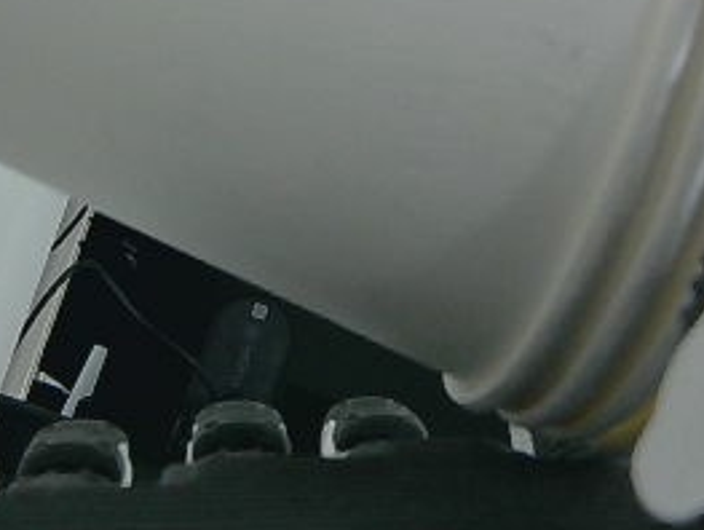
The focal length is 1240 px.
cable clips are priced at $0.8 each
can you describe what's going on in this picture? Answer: a big pale grey object with a ridged, rounded edge fills most of the view, very close to the camera. behind it is a dark surface with a black computer mouse and its cable. a row of rounded, shiny bumps runs along the bottom.
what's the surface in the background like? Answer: a dark, almost black surface
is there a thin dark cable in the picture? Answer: yes, there is
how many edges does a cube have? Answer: 12 edges
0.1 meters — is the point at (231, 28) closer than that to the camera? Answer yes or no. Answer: no
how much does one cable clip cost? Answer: $0.8
